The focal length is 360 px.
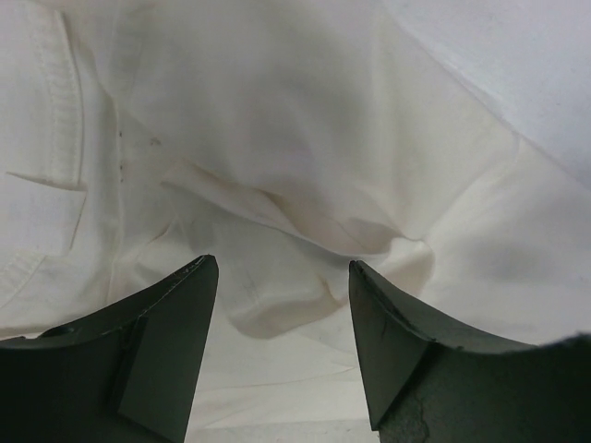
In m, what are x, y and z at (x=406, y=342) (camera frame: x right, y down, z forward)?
(0.023, 0.024, 0.073)

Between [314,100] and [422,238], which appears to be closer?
[314,100]

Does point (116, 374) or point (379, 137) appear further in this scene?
point (379, 137)

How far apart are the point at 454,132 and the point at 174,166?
12.6cm

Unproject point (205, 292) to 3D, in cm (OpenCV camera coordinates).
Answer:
(-3.2, 2.4, 13.4)

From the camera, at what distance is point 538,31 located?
16.1cm

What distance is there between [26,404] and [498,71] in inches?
7.91

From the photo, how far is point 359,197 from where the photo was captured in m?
0.180

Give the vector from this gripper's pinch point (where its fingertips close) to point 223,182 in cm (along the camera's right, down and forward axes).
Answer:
(-2.5, -3.5, 0.4)

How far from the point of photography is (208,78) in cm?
13.1

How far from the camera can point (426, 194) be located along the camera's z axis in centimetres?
18.3

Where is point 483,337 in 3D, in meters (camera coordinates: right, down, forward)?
(0.039, 0.023, 0.073)

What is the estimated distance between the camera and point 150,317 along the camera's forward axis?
0.086 m

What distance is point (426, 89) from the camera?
15.7cm

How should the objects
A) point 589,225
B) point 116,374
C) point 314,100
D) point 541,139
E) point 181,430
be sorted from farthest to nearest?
point 589,225 > point 541,139 > point 314,100 > point 181,430 > point 116,374

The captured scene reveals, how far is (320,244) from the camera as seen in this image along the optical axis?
18.3 centimetres

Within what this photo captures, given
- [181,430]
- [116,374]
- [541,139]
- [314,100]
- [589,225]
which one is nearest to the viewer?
[116,374]

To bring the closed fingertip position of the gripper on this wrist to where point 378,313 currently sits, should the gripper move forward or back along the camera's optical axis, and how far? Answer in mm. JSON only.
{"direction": "back", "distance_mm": 52}

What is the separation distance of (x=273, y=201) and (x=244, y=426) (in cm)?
20.0

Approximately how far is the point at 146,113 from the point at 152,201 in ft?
0.121

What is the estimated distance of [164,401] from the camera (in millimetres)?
95

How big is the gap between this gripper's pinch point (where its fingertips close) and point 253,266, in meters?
0.035

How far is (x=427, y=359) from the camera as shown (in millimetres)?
62

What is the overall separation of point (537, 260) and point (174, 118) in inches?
10.17

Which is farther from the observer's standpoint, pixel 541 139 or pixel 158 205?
pixel 541 139

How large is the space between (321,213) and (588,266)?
247 mm

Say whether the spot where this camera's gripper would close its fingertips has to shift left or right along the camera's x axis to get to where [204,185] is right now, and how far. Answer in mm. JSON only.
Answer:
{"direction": "left", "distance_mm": 32}
